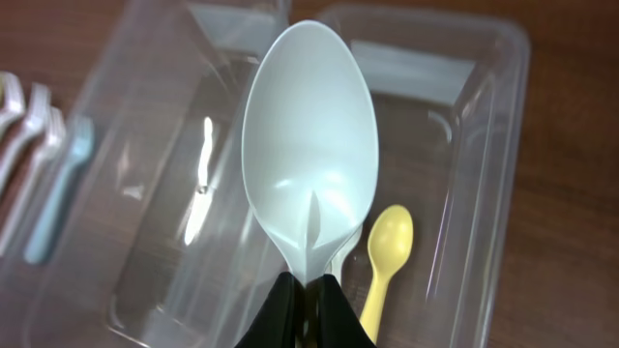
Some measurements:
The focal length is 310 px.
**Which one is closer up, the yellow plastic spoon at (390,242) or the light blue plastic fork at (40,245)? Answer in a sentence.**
Of the yellow plastic spoon at (390,242) and the light blue plastic fork at (40,245), the camera is closer to the yellow plastic spoon.

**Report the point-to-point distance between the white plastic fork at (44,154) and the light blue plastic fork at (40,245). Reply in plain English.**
Straight-line distance, the white plastic fork at (44,154) to the light blue plastic fork at (40,245): 10.3 cm.

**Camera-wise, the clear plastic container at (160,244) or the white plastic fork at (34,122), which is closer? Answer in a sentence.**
In the depth comparison of the clear plastic container at (160,244) and the white plastic fork at (34,122), the closer one is the clear plastic container.

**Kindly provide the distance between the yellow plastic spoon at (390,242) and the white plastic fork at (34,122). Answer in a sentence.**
The white plastic fork at (34,122) lies at a distance from the yellow plastic spoon at (390,242) of about 41.8 cm.

